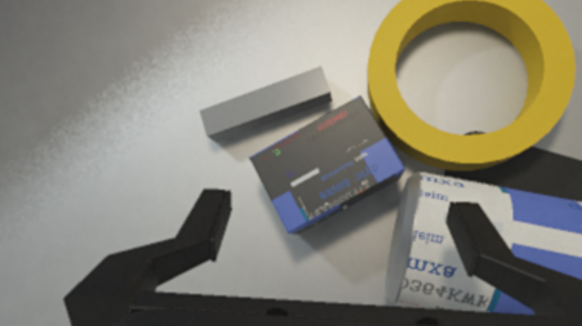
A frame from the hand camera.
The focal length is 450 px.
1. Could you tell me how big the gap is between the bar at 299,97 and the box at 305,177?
1.6 cm
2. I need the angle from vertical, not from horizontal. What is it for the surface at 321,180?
90°
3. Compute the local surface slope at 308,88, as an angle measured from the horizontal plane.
1°
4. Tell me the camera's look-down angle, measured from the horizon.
76°
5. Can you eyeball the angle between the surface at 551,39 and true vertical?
90°
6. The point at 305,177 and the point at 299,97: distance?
5.4 cm
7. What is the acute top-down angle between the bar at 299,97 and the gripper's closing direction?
21°
